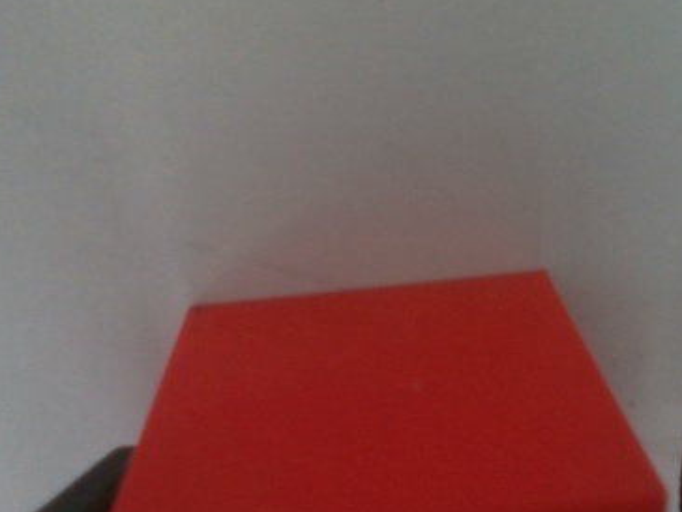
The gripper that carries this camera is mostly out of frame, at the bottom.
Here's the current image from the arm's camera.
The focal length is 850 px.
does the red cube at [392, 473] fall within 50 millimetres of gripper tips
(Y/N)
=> Y
